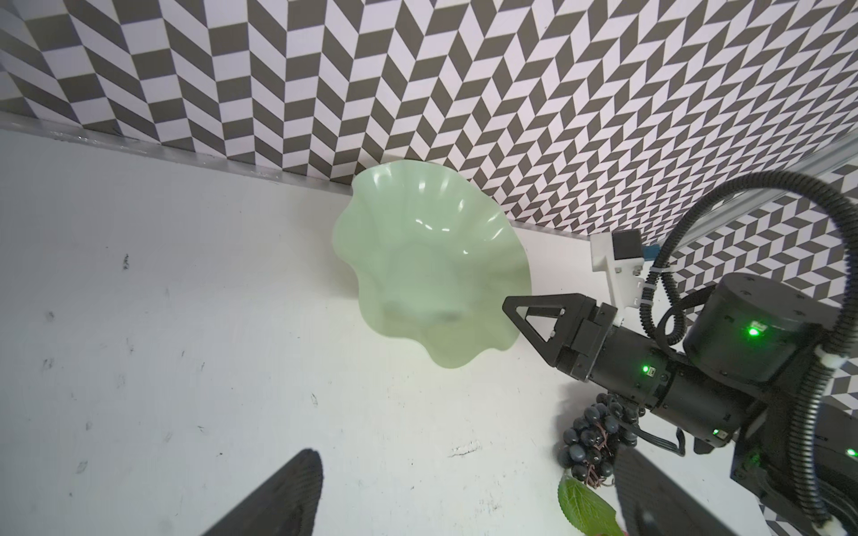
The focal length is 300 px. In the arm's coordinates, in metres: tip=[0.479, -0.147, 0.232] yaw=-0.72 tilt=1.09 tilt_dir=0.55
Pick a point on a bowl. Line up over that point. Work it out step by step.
Bowl: pixel (431, 260)
Going straight down, the gripper lands at: (328, 466)
Error right in the picture ≈ 0.081 m
Error up in the picture ≈ 0.211 m
Picture right, in the arm's axes = (cos(yaw), sin(yaw)) = (cos(-0.72), sin(-0.72)) = (0.752, -0.659)
Picture up, in the arm's axes = (-sin(yaw), cos(yaw)) = (0.659, 0.752)
Move = error right × picture right + error up × picture up = 0.081 × (0.752, -0.659) + 0.211 × (0.659, 0.752) = (0.200, 0.105) m
Target = tip + move = (0.479, -0.147) + (0.200, 0.105) = (0.679, -0.042) m
Distance to move = √(0.200² + 0.105²) = 0.226 m
Lined up before the move (within 0.02 m)? 0.226 ≥ 0.02, so no
